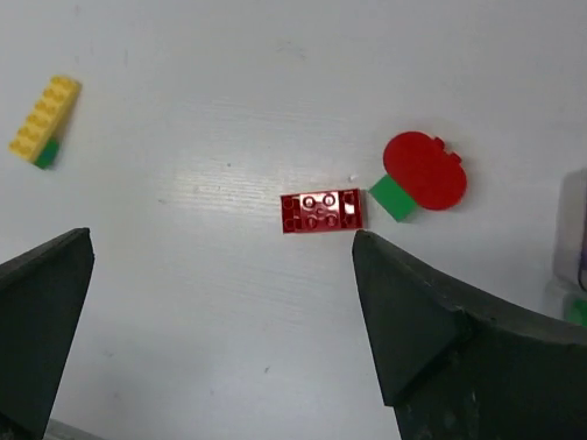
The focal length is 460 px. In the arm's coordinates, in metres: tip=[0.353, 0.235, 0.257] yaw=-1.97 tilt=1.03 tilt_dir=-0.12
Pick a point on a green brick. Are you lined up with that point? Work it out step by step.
Green brick: pixel (387, 192)
Where the gripper would land if lowered straight down: (356, 233)
Offset right in the picture ≈ 0.028 m
Offset up in the picture ≈ 0.030 m
Picture right, in the arm's axes = (cos(yaw), sin(yaw)) = (cos(-1.97), sin(-1.97)) = (-0.389, -0.921)
Picture up, in the arm's axes = (-sin(yaw), cos(yaw)) = (0.921, -0.389)
Move = offset right × picture right + offset up × picture up = 0.028 × (-0.389, -0.921) + 0.030 × (0.921, -0.389) = (0.017, -0.037) m
New position = tip + move = (0.353, 0.235) + (0.017, -0.037) = (0.370, 0.198) m
Length of the move = √(0.017² + (-0.037)²) = 0.041 m
Lined up (within 0.02 m)? 0.041 ≥ 0.02, so no
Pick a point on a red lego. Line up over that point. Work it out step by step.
Red lego: pixel (330, 210)
Where the gripper would land if lowered straight down: (356, 233)
Offset right in the picture ≈ -0.016 m
Offset up in the picture ≈ 0.018 m
Picture right, in the arm's axes = (cos(yaw), sin(yaw)) = (cos(-1.97), sin(-1.97)) = (-0.389, -0.921)
Picture up, in the arm's axes = (-sin(yaw), cos(yaw)) = (0.921, -0.389)
Move = offset right × picture right + offset up × picture up = -0.016 × (-0.389, -0.921) + 0.018 × (0.921, -0.389) = (0.023, 0.008) m
New position = tip + move = (0.353, 0.235) + (0.023, 0.008) = (0.376, 0.243) m
Length of the move = √(0.023² + 0.008²) = 0.024 m
Lined up before moving (within 0.02 m)? 0.024 ≥ 0.02, so no
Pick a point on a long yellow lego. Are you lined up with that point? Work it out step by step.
Long yellow lego: pixel (54, 105)
Where the gripper would land if lowered straight down: (356, 233)
Offset right in the picture ≈ -0.295 m
Offset up in the picture ≈ 0.128 m
Picture right, in the arm's axes = (cos(yaw), sin(yaw)) = (cos(-1.97), sin(-1.97)) = (-0.389, -0.921)
Picture up, in the arm's axes = (-sin(yaw), cos(yaw)) = (0.921, -0.389)
Move = offset right × picture right + offset up × picture up = -0.295 × (-0.389, -0.921) + 0.128 × (0.921, -0.389) = (0.233, 0.222) m
New position = tip + move = (0.353, 0.235) + (0.233, 0.222) = (0.586, 0.457) m
Length of the move = √(0.233² + 0.222²) = 0.322 m
Lined up (within 0.02 m)? 0.322 ≥ 0.02, so no
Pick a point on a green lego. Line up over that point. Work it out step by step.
Green lego: pixel (43, 162)
Where the gripper would land if lowered straight down: (356, 233)
Offset right in the picture ≈ -0.313 m
Offset up in the picture ≈ 0.071 m
Picture right, in the arm's axes = (cos(yaw), sin(yaw)) = (cos(-1.97), sin(-1.97)) = (-0.389, -0.921)
Picture up, in the arm's axes = (-sin(yaw), cos(yaw)) = (0.921, -0.389)
Move = offset right × picture right + offset up × picture up = -0.313 × (-0.389, -0.921) + 0.071 × (0.921, -0.389) = (0.187, 0.261) m
New position = tip + move = (0.353, 0.235) + (0.187, 0.261) = (0.540, 0.496) m
Length of the move = √(0.187² + 0.261²) = 0.321 m
Lined up before moving (within 0.02 m)? 0.321 ≥ 0.02, so no
